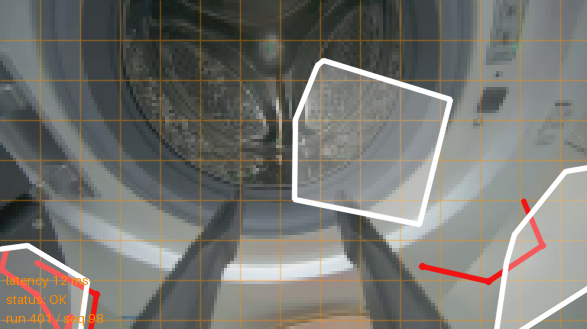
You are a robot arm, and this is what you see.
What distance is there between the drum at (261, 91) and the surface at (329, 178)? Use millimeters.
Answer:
295 millimeters
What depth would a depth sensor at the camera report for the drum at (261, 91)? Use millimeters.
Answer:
495 millimeters
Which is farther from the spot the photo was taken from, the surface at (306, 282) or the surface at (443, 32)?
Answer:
The surface at (306, 282)
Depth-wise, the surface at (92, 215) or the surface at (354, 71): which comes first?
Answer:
The surface at (92, 215)
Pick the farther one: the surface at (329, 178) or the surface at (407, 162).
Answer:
The surface at (329, 178)
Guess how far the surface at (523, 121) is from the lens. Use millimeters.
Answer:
188 millimeters
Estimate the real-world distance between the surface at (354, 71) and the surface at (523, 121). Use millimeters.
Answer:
356 millimeters
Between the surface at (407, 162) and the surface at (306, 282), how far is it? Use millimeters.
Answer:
204 millimeters
